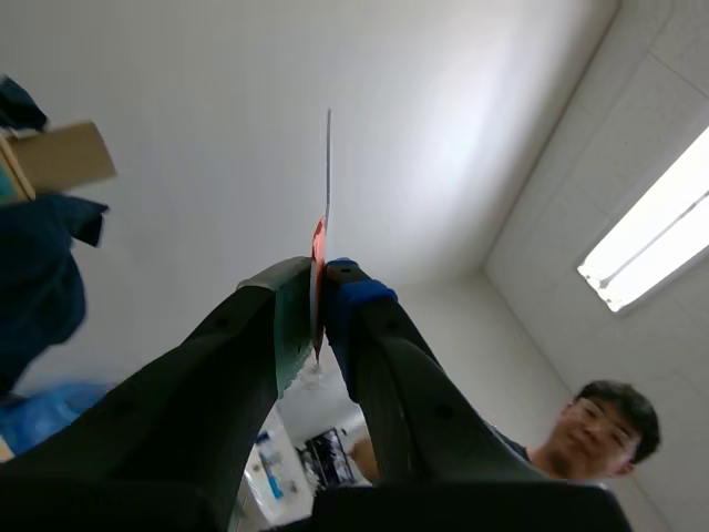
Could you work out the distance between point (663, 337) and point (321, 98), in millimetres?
1632 millimetres
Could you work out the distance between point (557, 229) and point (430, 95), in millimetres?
1065 millimetres
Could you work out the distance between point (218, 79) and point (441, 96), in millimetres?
695 millimetres
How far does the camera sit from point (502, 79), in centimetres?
142.1 centimetres
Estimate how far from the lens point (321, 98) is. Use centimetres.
116.8 centimetres
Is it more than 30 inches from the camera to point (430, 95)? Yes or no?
Yes
